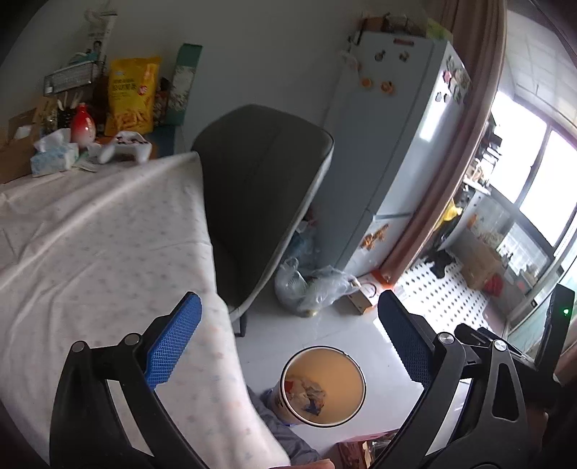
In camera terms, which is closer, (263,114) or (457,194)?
(263,114)

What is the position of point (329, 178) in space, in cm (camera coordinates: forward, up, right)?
(113.5, 27.8, 21.9)

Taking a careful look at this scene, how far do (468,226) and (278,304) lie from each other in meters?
2.592

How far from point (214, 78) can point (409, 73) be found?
2.701ft

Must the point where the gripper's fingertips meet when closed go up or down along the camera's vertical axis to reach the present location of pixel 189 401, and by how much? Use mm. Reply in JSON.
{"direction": "down", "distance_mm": 124}

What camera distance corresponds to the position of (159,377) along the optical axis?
0.060 meters

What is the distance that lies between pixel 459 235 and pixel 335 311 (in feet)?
7.150

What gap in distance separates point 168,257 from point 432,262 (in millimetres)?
2352

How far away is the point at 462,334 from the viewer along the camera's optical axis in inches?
6.13

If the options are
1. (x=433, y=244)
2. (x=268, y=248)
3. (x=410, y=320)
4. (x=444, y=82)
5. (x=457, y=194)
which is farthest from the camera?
(x=433, y=244)

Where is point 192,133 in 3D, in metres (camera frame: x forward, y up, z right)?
(0.875, 0.444, -0.438)

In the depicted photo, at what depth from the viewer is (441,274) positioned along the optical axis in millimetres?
1798

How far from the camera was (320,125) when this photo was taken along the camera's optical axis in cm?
111.4

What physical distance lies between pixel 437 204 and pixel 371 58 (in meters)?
0.841

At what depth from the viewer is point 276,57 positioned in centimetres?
78.5

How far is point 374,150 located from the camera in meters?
0.875

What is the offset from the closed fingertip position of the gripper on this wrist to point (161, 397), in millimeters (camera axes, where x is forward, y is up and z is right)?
(7, -121, -119)

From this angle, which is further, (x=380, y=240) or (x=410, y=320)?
(x=380, y=240)

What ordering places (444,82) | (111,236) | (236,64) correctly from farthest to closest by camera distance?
(236,64) → (444,82) → (111,236)

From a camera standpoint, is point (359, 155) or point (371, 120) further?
point (359, 155)

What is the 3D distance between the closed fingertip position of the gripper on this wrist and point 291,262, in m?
0.929

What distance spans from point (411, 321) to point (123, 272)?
0.306 m

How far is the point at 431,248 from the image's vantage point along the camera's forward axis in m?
1.718

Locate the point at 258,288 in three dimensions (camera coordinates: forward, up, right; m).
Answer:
(0.562, -0.148, -0.077)

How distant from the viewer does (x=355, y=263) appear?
115.1 centimetres

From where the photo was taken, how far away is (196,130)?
2.868 feet

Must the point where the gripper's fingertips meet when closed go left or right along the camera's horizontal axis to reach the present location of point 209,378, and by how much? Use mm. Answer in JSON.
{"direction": "left", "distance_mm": 77}
